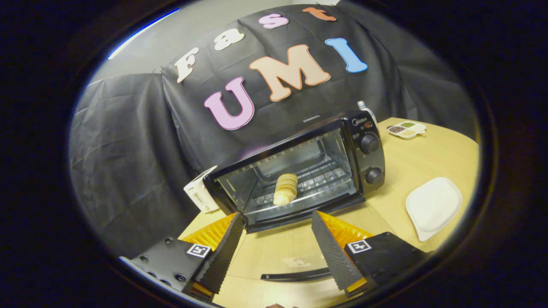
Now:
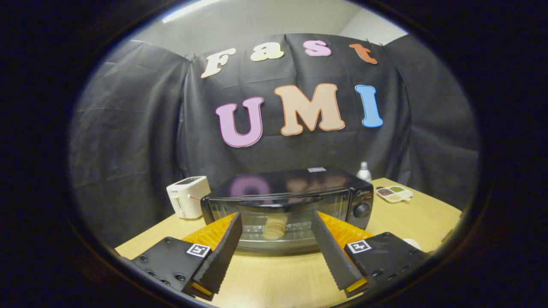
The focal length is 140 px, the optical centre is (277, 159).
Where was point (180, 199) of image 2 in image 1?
[198, 194]
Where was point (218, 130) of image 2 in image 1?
[214, 120]
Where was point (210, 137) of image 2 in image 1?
[209, 130]
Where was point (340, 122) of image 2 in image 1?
[324, 74]
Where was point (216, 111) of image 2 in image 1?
[205, 104]
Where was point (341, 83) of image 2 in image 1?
[310, 42]
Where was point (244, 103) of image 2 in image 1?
[227, 88]
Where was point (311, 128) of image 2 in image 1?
[299, 87]
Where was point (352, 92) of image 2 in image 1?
[325, 46]
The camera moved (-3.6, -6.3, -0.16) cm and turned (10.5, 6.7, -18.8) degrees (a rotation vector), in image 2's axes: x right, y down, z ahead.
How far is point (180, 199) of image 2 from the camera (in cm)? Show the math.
Match in image 1: (198, 194)
Lens distortion: too large to triangulate
Depth ≈ 42.8 cm
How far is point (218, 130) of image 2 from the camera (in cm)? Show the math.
Match in image 1: (214, 120)
Lens distortion: too large to triangulate
Depth ≈ 77.2 cm
